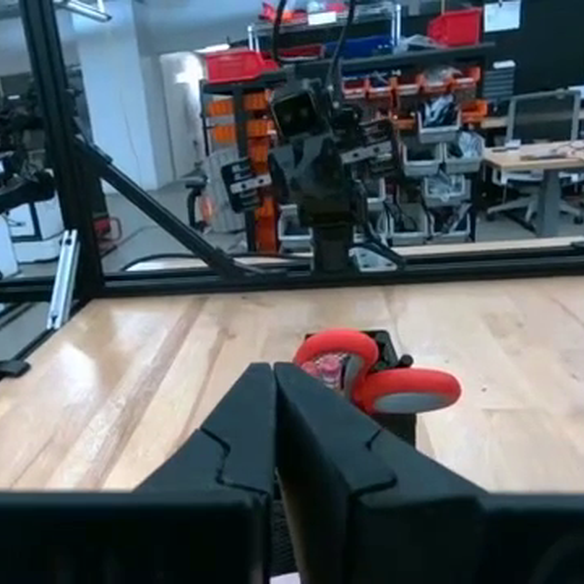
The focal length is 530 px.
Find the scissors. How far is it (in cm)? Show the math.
Location: (390, 388)
Edge pixels: (317, 334), (433, 409)
Apparent span = sqrt((433 - 317)^2 + (409 - 334)^2) = 138 px
Physical span ≈ 5.9 cm
Distance = focal length * physical span / apparent span = 530 * 5.9 / 138 = 22.7 cm
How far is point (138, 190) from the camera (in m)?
0.727
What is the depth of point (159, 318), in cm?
67.7
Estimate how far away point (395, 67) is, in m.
2.147
